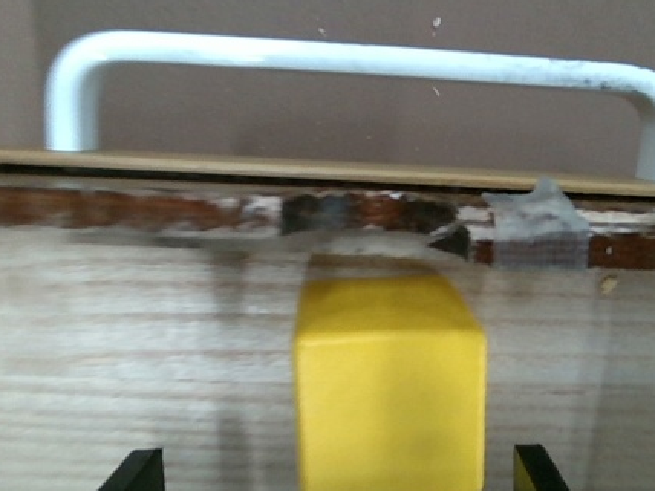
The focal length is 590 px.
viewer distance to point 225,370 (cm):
20.2
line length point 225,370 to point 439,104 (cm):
16.9
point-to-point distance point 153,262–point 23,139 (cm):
15.1
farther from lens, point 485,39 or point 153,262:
point 485,39
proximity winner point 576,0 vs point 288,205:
point 288,205
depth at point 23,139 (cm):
29.8
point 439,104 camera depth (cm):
29.0
